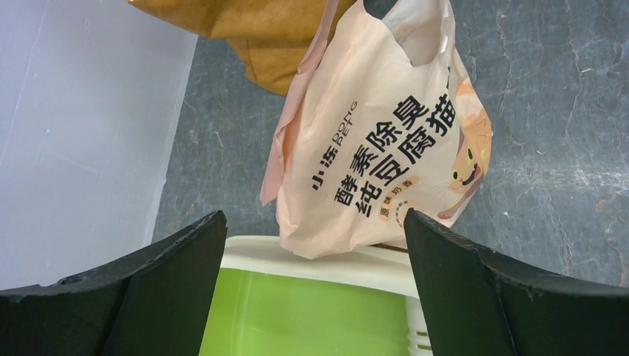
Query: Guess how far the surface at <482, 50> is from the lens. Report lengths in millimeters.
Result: 414
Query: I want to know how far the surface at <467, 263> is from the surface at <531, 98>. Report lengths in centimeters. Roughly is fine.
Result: 38
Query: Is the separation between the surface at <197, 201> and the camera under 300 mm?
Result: No.
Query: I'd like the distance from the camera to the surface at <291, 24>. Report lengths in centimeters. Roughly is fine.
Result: 40
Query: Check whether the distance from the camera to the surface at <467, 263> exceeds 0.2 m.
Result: No.
